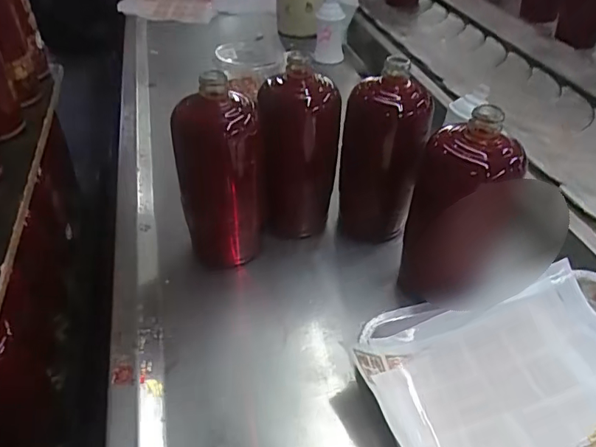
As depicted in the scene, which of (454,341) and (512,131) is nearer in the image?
(454,341)

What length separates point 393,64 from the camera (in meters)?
0.490

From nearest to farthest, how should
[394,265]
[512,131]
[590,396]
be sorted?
[590,396] < [394,265] < [512,131]

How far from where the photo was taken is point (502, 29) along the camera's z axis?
1042mm

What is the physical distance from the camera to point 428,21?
43.61 inches

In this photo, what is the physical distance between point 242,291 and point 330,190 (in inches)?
5.81

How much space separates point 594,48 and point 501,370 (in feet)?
2.846

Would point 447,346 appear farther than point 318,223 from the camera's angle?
No

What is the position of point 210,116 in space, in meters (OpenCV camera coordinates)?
(-0.076, -0.093, 0.439)

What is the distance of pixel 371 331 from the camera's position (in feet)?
1.441

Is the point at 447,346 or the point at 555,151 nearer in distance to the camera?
the point at 447,346

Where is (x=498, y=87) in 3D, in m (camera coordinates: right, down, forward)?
(0.291, -0.198, 0.737)

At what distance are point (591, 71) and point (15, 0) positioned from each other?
0.882m

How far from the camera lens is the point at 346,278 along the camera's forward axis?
1.765 feet

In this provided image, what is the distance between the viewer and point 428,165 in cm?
46.3

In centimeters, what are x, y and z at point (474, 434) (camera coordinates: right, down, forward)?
(13.7, 16.3, 39.1)

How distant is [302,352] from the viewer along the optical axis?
0.448m

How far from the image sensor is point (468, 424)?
0.398 metres

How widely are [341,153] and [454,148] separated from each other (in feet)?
0.468

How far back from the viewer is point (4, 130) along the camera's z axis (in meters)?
0.668

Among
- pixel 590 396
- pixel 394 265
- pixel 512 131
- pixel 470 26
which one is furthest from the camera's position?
pixel 470 26

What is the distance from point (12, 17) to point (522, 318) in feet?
2.319
